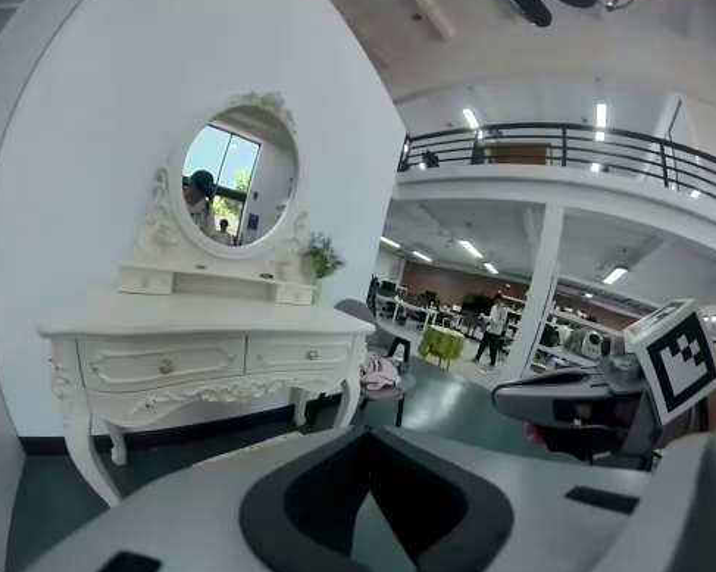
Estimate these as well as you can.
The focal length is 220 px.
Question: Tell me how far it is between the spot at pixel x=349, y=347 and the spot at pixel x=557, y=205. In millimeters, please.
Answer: 2801 millimeters

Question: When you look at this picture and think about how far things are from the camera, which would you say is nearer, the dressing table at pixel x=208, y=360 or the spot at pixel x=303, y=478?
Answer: the spot at pixel x=303, y=478

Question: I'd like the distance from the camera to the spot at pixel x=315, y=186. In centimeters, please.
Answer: 113.4 centimeters

